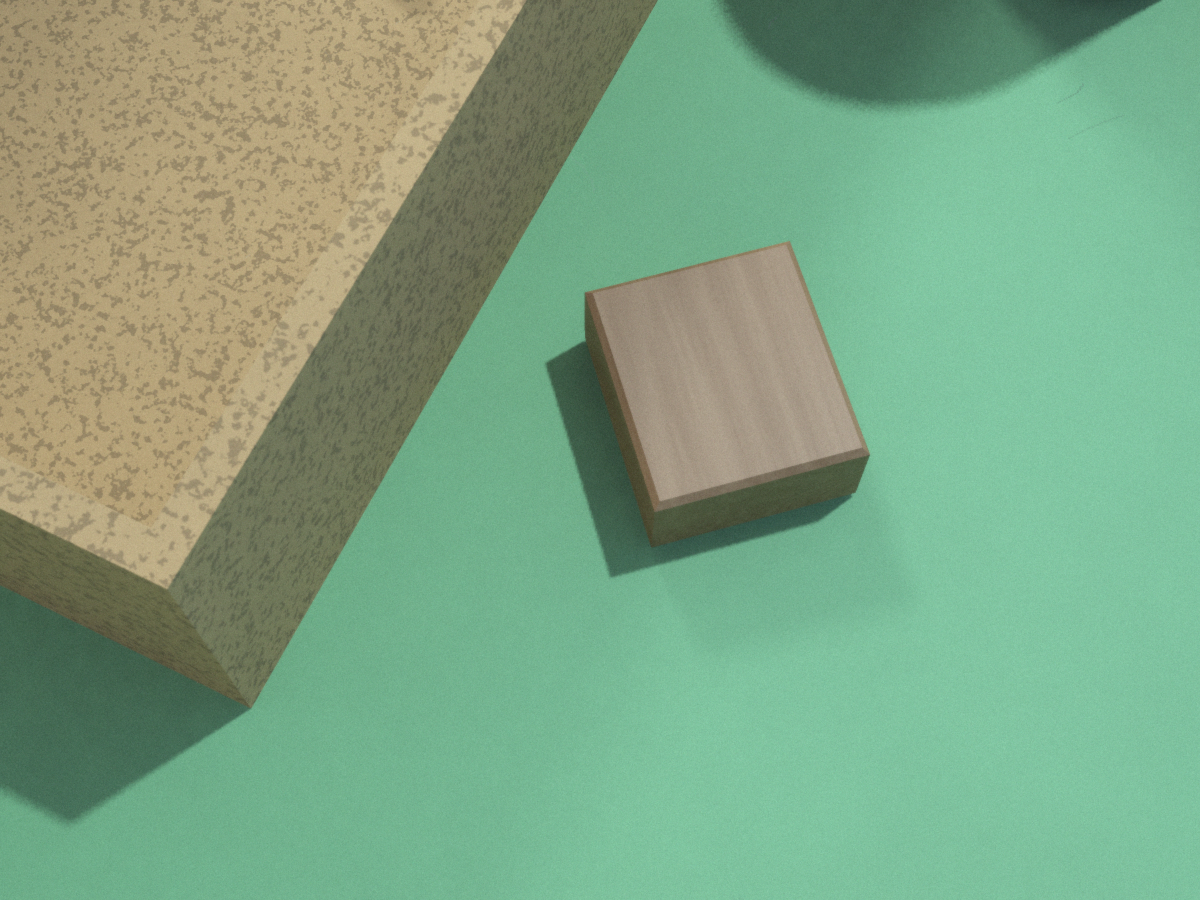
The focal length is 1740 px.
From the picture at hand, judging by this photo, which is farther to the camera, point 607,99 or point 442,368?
point 607,99

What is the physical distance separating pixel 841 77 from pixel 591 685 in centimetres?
15.7

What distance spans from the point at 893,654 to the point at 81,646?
6.45 inches

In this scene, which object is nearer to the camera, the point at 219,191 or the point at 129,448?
the point at 129,448

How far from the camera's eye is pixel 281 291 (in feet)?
1.246

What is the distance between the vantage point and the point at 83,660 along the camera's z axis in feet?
1.149

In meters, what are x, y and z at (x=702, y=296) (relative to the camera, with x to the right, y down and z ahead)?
(0.021, -0.031, 0.357)

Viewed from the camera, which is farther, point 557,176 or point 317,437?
point 557,176

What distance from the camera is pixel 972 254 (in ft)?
1.272

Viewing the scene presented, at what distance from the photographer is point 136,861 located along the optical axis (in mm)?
335

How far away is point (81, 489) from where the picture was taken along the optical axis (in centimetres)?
36.1

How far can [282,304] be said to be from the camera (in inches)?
14.90

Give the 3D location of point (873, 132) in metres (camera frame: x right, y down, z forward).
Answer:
(0.063, -0.073, 0.400)

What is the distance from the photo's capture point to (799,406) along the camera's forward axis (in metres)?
0.347

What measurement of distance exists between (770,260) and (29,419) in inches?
6.27

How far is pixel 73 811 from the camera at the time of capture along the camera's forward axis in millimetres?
338

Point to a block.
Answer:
[723,393]

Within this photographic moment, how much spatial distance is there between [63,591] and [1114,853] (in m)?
0.207
